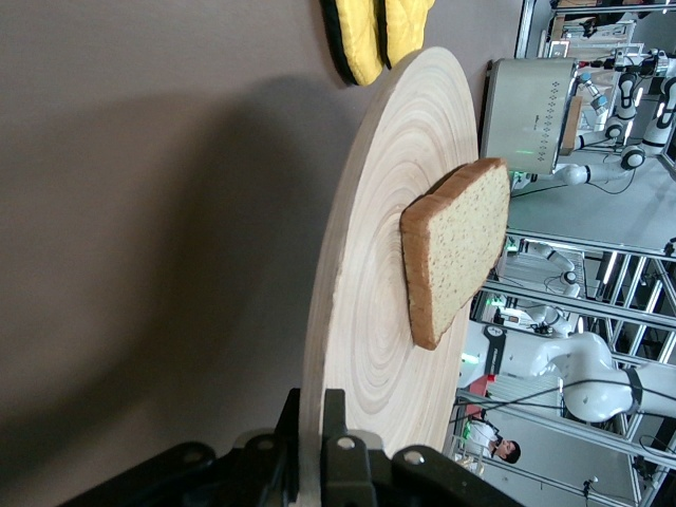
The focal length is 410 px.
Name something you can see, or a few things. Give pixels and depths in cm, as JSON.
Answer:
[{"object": "plate", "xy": [371, 307], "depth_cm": 20.8}, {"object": "mitt", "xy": [375, 38], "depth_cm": 29.1}, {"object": "bread", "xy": [454, 247], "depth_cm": 25.4}]

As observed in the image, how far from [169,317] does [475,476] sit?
0.470 feet

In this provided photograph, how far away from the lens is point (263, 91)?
0.713 feet

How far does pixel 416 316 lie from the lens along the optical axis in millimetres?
256

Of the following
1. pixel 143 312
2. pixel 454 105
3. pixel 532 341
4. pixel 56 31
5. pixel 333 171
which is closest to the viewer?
pixel 56 31

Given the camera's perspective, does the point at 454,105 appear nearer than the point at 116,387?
No

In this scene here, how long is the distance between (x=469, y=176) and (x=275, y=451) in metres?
0.20

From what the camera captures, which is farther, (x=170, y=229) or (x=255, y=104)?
(x=255, y=104)

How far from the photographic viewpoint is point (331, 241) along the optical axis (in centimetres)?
12.9

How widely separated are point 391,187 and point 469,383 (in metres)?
0.99

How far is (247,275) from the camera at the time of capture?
23.4 cm

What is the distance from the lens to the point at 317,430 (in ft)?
0.41

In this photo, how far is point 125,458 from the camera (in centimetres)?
17.5

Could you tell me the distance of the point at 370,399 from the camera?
21.8cm

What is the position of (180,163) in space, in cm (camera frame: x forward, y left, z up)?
(17.6, 6.9, 4.1)

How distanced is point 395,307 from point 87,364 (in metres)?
0.15

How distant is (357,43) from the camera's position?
27.1cm

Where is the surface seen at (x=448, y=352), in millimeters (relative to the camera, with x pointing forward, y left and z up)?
(340, -89, -78)
